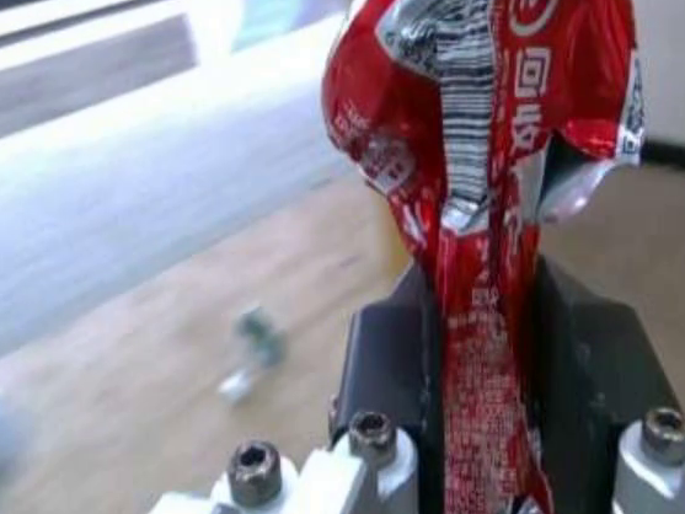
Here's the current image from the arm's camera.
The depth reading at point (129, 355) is 1.3 m.
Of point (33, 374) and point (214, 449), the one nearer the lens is point (214, 449).
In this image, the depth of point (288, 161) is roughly 1.9 m.
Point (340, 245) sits 1.4 m from the camera.
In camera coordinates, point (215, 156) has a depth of 2.1 m.
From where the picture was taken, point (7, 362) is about 1.4 m away.
